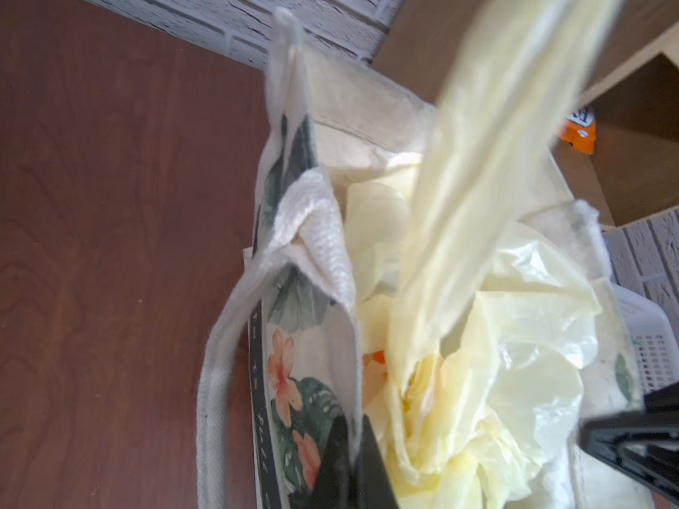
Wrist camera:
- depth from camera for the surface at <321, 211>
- 87 mm
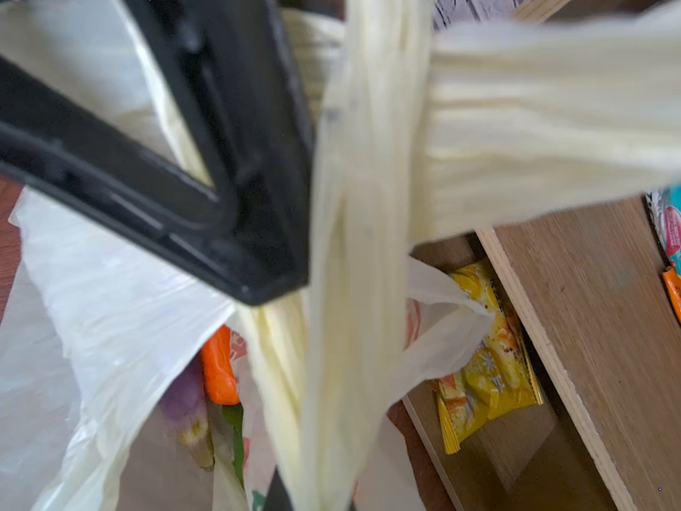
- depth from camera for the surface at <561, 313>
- 237 mm
